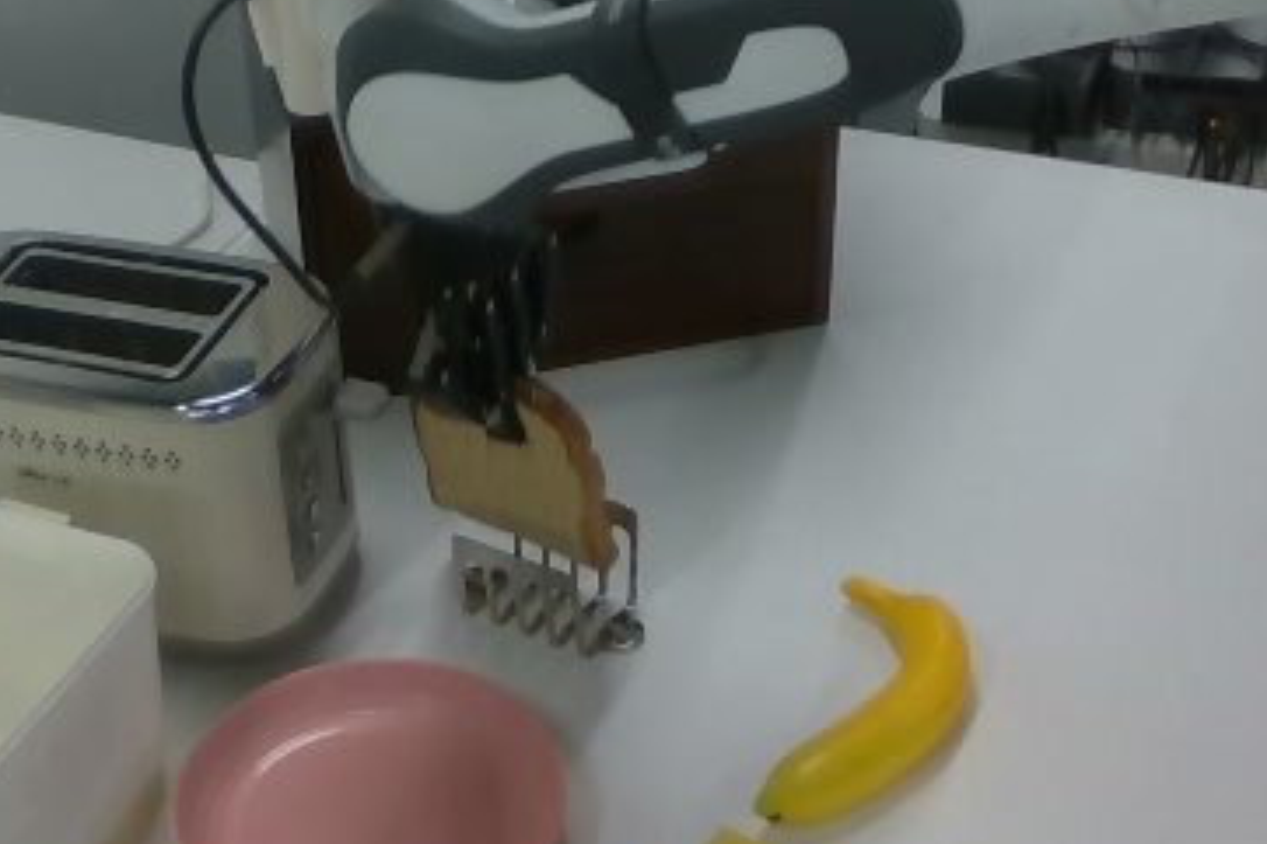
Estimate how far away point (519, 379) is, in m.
1.108
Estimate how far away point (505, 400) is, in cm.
109.1
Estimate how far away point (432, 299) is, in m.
1.033
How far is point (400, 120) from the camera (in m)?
0.826
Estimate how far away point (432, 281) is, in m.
1.025
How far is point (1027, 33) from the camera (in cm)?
73.3
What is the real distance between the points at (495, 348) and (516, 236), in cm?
6.8
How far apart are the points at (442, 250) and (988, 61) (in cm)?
32.5
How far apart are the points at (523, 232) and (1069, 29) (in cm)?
34.0
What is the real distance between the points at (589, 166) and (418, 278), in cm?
22.5
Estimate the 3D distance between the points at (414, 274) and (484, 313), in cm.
4.4
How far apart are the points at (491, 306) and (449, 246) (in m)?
0.054
